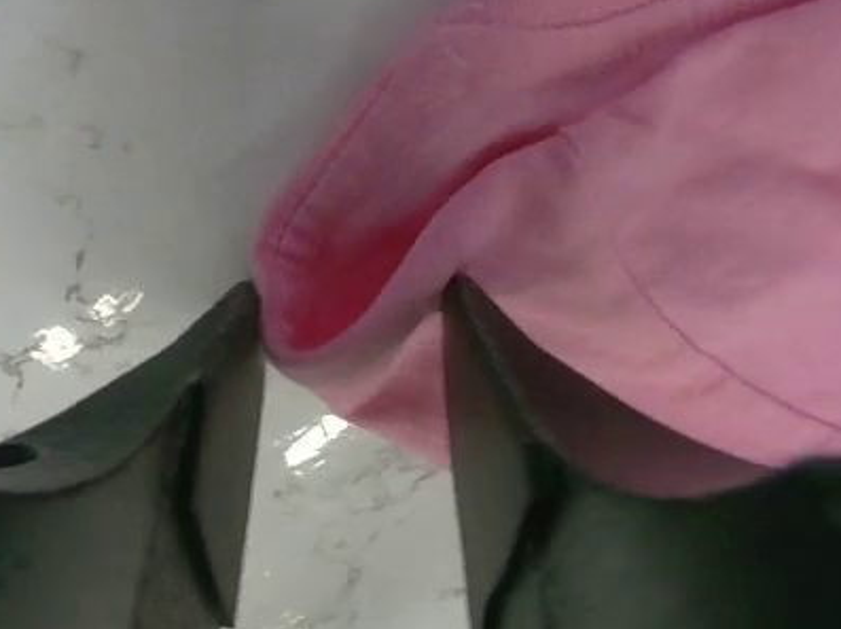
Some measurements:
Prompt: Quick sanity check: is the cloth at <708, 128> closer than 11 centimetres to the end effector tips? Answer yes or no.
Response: yes

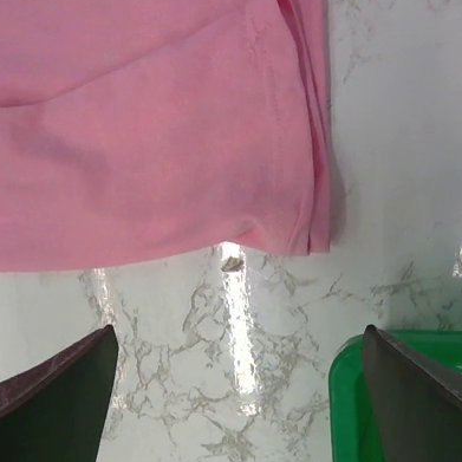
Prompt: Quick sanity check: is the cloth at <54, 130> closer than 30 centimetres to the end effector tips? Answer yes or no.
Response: yes

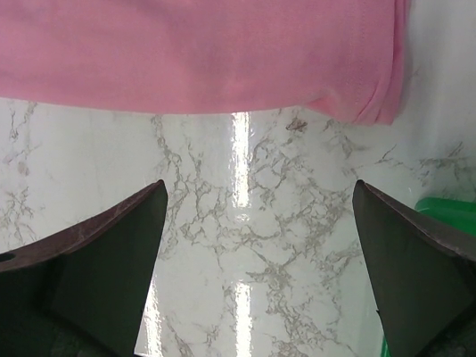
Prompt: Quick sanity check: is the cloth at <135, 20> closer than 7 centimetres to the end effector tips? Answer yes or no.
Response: no

